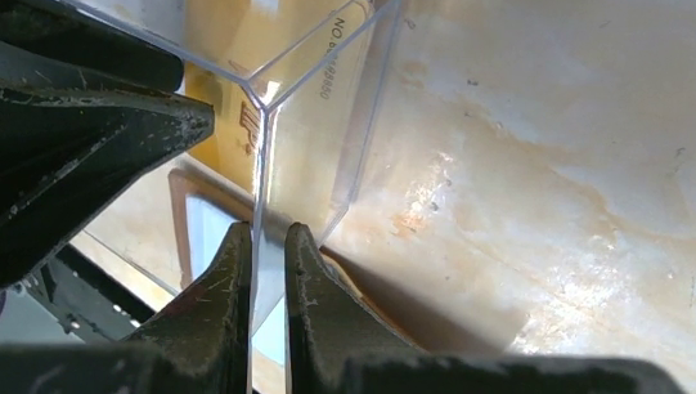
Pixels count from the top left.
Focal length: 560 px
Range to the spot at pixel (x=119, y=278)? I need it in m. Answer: Looks like 0.371 m.
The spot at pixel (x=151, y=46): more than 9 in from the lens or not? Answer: No.
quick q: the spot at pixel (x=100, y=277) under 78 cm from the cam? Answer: Yes.
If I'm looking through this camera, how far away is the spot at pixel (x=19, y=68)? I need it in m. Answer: Around 0.108 m.
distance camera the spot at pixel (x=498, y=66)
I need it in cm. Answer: I'd estimate 14.0 cm.
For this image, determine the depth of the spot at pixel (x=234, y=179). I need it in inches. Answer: The spot at pixel (x=234, y=179) sits about 8.5 in away.
